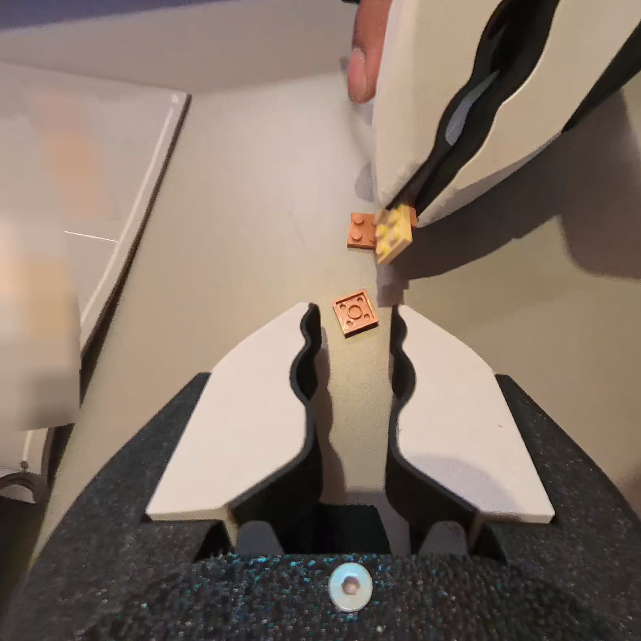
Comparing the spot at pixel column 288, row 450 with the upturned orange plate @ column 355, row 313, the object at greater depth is the upturned orange plate @ column 355, row 313.
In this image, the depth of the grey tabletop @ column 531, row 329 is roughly 150 millimetres.
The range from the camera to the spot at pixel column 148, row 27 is 215 millimetres.
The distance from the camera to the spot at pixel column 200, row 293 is 169 millimetres.
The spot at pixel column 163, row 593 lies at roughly 48 millimetres from the camera.
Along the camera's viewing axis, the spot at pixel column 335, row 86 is 195 millimetres out.
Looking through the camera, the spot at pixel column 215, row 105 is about 197 millimetres away.
